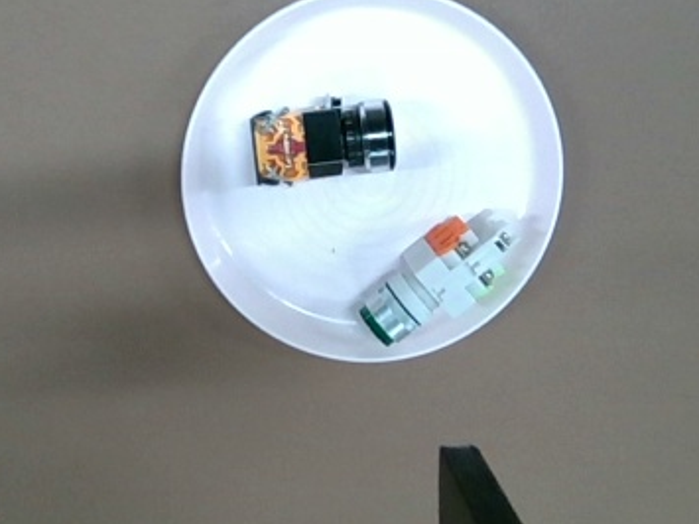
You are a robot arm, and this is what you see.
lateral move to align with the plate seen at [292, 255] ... 2.7 cm right
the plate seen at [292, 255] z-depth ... 39.1 cm
